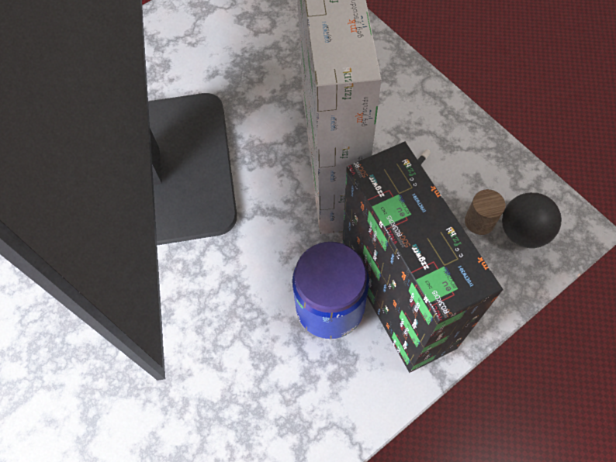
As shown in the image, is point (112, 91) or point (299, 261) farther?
point (299, 261)

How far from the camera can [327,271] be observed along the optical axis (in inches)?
24.64

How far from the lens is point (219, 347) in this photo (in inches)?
27.79

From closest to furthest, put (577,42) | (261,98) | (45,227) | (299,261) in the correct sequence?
(45,227) < (299,261) < (261,98) < (577,42)

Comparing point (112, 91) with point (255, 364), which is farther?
point (255, 364)

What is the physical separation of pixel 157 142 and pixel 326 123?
34.5cm

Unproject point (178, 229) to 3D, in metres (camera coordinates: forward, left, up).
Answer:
(0.761, 0.162, 0.001)

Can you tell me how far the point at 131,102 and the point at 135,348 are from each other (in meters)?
0.27

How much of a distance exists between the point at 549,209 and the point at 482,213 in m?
0.07

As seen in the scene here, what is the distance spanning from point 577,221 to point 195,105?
524 mm

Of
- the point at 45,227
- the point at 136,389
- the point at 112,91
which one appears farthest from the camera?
the point at 136,389

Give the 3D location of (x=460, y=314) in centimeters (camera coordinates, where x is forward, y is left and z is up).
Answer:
(52.1, -13.0, -7.1)

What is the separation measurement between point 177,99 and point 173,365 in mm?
368

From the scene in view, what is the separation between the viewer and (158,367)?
57.1 centimetres

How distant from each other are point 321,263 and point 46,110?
32.4cm

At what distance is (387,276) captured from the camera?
59.8 centimetres

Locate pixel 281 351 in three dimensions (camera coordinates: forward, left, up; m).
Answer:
(0.702, 0.031, -0.139)

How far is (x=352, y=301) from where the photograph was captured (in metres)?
0.61

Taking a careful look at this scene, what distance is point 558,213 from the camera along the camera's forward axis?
70.5 centimetres

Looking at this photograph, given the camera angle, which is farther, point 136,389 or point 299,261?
point 136,389

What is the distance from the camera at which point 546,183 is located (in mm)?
785

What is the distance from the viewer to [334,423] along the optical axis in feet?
2.19

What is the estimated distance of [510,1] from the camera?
1.83 m
